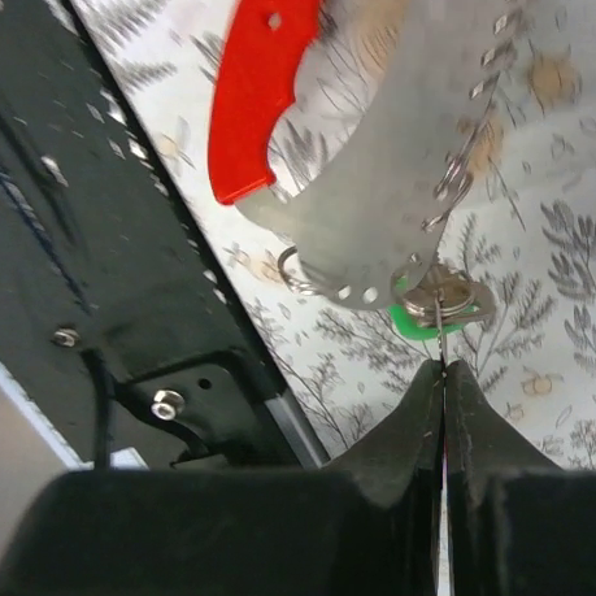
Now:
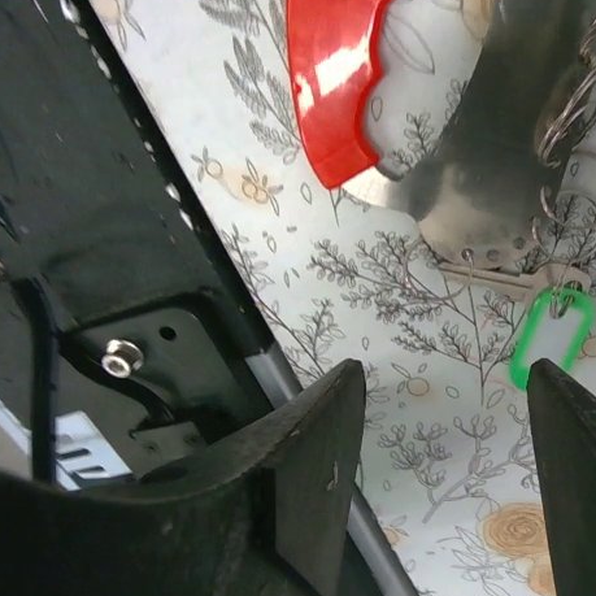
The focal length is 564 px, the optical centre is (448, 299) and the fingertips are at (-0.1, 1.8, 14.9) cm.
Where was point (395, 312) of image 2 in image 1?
[383, 362]
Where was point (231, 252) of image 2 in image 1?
[254, 319]
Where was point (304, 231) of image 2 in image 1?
[311, 303]
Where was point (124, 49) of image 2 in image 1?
[177, 175]
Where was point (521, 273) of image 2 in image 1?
[480, 331]
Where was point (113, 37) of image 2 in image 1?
[169, 167]
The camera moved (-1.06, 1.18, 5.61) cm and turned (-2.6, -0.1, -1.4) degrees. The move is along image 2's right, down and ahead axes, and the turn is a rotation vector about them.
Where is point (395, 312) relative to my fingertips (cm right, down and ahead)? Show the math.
In image 1: (383, 362)
Lens distortion: small
Corrected for the turn = (383, 362) rotated by (2.6, 0.1, 1.4) degrees = (383, 335)
Parallax in y = 335 − 312 = 23 px
Pixels from centre = 335 − 299 = 36 px
Depth = (focal length × move down − pixels from centre × move ahead) / parallax = (564 × 1.18 − 36 × 5.61) / 23 = (665.52 − 201.96) / 23 = 463.56 / 23 = 20.2 cm
Right of the camera = (x − centre x) × depth / focal length = (395 − 448) × 20.2 / 564 = -1.9 cm
Down from the camera = (y − centre y) × depth / focal length = (312 − 299) × 20.2 / 564 = 0.5 cm
Offset = (right, down, depth) − fingertips = (-1.9, 0.5, 20.2) − (-0.1, 1.8, 14.9) = (-1.8, -1.3, 5.3) cm
Is that point where the fingertips would close? no
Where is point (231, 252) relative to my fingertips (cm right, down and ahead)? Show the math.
In image 1: (254, 319)
Lens distortion: small
Corrected for the turn = (254, 319) rotated by (2.6, 0.1, 1.4) degrees = (255, 289)
Parallax in y = 289 − 252 = 37 px
Pixels from centre = 289 − 299 = -10 px
Depth = (focal length × move down − pixels from centre × move ahead) / parallax = (564 × 1.18 − (-10) × 5.61) / 37 = (665.52 − (-56.1)) / 37 = 721.62 / 37 = 19.5 cm
Right of the camera = (x − centre x) × depth / focal length = (231 − 448) × 19.5 / 564 = -7.5 cm
Down from the camera = (y − centre y) × depth / focal length = (252 − 299) × 19.5 / 564 = -1.6 cm
Offset = (right, down, depth) − fingertips = (-7.5, -1.6, 19.5) − (-0.1, 1.8, 14.9) = (-7.4, -3.4, 4.6) cm
Is that point where the fingertips would close? no
